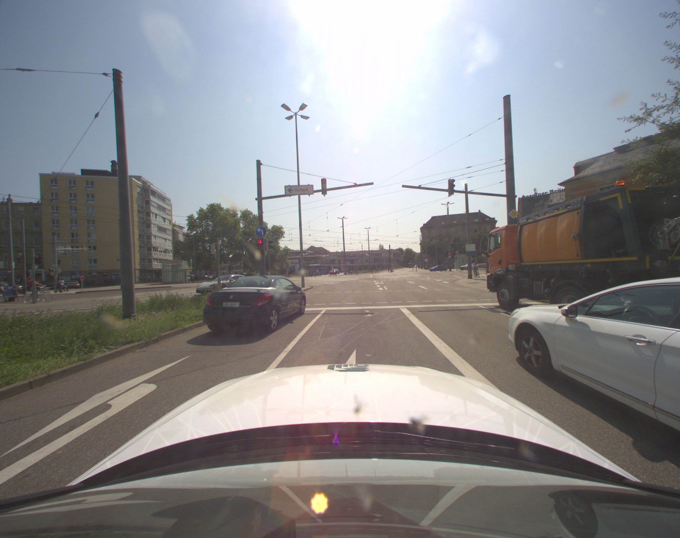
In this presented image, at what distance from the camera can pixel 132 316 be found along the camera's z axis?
719 cm

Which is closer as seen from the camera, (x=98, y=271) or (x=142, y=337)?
(x=142, y=337)

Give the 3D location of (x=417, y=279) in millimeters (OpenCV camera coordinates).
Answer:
(8466, 1361, 29628)

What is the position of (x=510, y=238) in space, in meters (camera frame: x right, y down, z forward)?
(5.91, -1.00, 9.06)

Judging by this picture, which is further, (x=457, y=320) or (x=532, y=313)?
(x=457, y=320)

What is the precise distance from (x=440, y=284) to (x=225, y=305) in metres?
20.2

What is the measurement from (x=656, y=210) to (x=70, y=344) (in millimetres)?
12513

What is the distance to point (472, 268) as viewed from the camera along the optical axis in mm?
28107

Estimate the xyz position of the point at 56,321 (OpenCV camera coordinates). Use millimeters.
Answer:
(-6931, 1280, 6115)

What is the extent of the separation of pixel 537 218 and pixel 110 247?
7222 centimetres

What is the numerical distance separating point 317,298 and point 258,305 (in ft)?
25.0

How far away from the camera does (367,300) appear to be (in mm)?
12062

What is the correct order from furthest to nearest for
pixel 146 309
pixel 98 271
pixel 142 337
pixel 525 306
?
pixel 98 271, pixel 146 309, pixel 142 337, pixel 525 306

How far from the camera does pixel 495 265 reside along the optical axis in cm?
976

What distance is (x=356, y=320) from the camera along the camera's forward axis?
24.6ft

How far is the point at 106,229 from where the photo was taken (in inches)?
2116

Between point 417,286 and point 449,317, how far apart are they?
13185 mm

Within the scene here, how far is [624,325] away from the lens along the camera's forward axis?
2406 mm

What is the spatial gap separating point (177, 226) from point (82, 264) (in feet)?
95.4

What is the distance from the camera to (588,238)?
5.79 m

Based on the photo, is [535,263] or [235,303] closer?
[235,303]

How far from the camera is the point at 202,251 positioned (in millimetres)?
65136

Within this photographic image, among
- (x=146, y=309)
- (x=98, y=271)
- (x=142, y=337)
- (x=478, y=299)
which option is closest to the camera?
(x=142, y=337)
